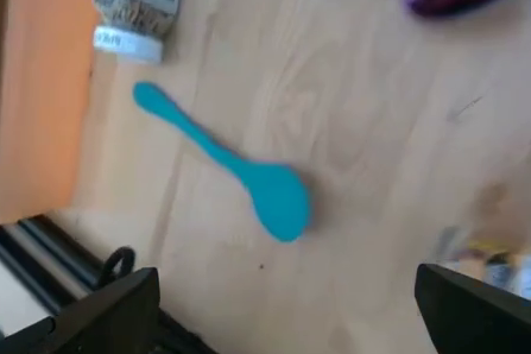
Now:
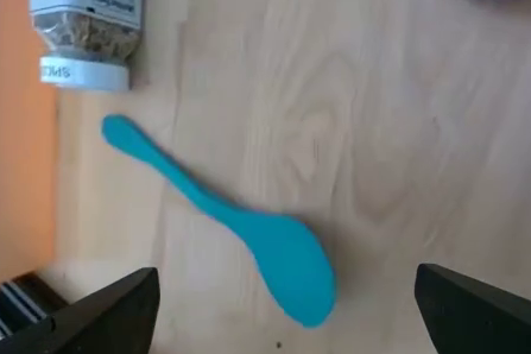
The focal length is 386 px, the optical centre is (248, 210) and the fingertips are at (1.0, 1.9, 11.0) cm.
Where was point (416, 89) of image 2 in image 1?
[375, 79]
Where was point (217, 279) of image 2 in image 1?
[218, 216]
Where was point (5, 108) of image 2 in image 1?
[52, 64]
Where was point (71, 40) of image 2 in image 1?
[122, 16]
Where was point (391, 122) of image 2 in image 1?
[357, 101]
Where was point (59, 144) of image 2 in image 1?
[91, 102]
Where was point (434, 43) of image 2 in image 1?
[389, 48]
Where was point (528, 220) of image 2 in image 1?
[437, 171]
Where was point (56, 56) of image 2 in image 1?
[108, 27]
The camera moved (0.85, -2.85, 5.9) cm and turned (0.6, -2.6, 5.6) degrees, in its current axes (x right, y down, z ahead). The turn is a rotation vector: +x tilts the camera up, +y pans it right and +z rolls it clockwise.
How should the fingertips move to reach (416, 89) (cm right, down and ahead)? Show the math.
Match in image 1: (375, 79)
Lens distortion: small
Without the rotation = (375, 79) rotated by (-0.6, 2.6, -5.6) degrees = (381, 69)
Parallax in x = 381 - 416 = -35 px
Pixels from centre = 381 - 248 = 133 px
Depth = (focal length × move right - pixels from centre × move ahead) / parallax = (386 × 0.85 - 133 × 5.9) / (-35) = (328.1 - 784.7) / (-35) = -456.6 / (-35) = 13.0 cm
Right of the camera = (x - centre x) × depth / focal length = (416 - 248) × 13.0 / 386 = 5.7 cm
Down from the camera = (y - centre y) × depth / focal length = (89 - 210) × 13.0 / 386 = -4.1 cm
From the fingertips = (right, down, depth) - fingertips = (5.7, -4.1, 13.0) - (1.0, 1.9, 11.0) = (4.7, -6.0, 2.0) cm
Between the fingers? no
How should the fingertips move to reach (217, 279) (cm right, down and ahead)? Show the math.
Match in image 1: (218, 216)
Lens distortion: small
Without the rotation = (218, 216) rotated by (-0.6, 2.6, -5.6) degrees = (236, 222)
Parallax in y = 222 - 279 = -57 px
Pixels from centre = 222 - 210 = 12 px
Depth = (focal length × move down - pixels from centre × move ahead) / parallax = (386 × (-2.85) - 12 × 5.9) / (-57) = (-1100.1 - 70.8) / (-57) = -1170.9 / (-57) = 20.5 cm
Right of the camera = (x - centre x) × depth / focal length = (217 - 248) × 20.5 / 386 = -1.6 cm
Down from the camera = (y - centre y) × depth / focal length = (279 - 210) × 20.5 / 386 = 3.7 cm
From the fingertips = (right, down, depth) - fingertips = (-1.6, 3.7, 20.5) - (1.0, 1.9, 11.0) = (-2.6, 1.8, 9.5) cm
Between the fingers? no
